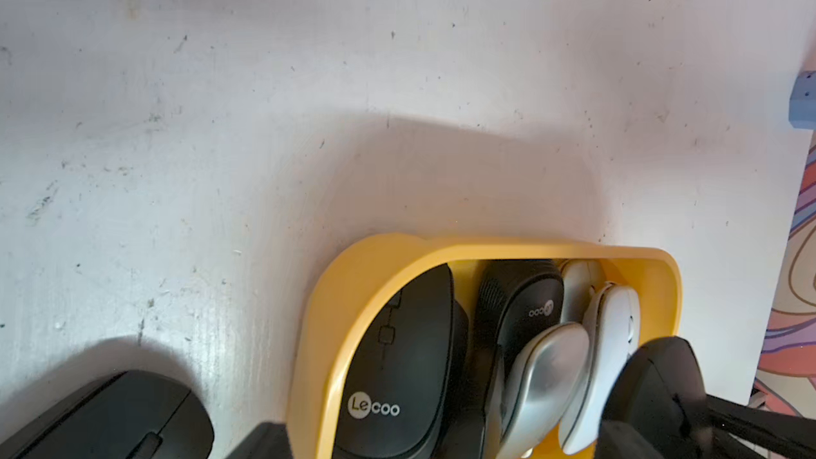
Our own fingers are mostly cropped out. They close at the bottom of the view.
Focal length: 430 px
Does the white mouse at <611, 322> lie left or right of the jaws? Right
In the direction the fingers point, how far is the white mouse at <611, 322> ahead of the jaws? 15.2 centimeters
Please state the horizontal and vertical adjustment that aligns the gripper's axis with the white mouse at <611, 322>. Right 11.0 centimeters, then down 9.9 centimeters
